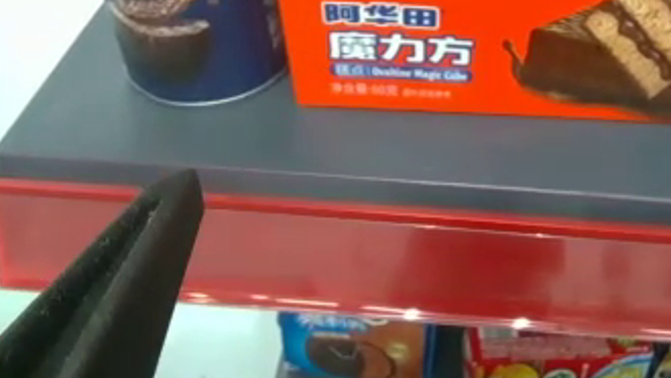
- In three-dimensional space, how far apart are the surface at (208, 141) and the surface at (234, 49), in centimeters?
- 3.4 cm
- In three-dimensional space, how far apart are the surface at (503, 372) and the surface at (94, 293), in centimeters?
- 49.2 cm
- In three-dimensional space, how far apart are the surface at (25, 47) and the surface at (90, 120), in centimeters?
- 179.5 cm
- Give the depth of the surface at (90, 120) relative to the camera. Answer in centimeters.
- 26.1 cm
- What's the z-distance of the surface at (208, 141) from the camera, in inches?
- 9.7 in
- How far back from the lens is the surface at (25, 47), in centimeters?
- 187.3 cm
